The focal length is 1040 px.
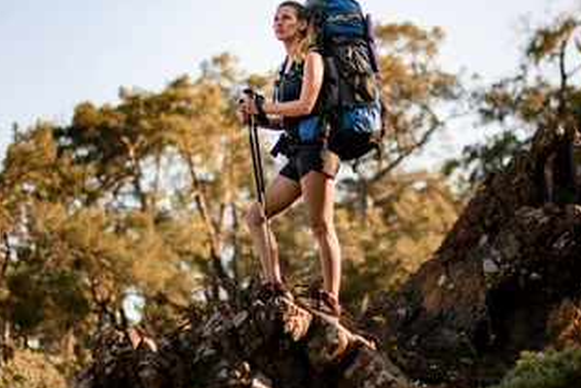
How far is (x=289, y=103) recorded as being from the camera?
8.46 meters

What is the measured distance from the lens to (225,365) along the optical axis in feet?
28.6

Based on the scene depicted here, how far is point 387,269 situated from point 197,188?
30.5 feet

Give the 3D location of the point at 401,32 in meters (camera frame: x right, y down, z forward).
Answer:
(4.42, -6.43, 41.32)

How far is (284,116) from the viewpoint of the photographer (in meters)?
8.64

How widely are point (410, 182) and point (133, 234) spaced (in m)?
13.5

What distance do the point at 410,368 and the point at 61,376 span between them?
21.4m

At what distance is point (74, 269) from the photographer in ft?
117

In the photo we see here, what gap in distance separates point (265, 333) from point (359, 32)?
2.69 meters

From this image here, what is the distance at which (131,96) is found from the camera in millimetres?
42078

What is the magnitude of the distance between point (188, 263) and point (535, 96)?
50.2ft

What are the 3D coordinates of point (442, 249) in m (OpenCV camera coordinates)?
(1.59, 0.58, 10.89)

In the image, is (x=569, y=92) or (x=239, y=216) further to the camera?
(x=239, y=216)

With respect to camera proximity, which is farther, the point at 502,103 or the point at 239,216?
the point at 239,216

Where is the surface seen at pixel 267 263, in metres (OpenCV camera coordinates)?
(-0.20, 0.59, 8.88)

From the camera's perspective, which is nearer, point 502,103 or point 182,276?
point 502,103

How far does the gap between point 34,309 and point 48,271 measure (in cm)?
149

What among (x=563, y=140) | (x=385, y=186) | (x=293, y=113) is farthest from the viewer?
(x=385, y=186)

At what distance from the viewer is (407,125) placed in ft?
134

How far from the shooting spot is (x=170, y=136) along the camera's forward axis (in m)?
39.2

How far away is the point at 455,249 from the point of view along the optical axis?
10729mm

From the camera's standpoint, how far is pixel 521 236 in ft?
32.4

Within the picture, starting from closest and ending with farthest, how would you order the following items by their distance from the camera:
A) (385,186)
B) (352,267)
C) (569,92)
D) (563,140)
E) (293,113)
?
(293,113) < (563,140) < (569,92) < (352,267) < (385,186)
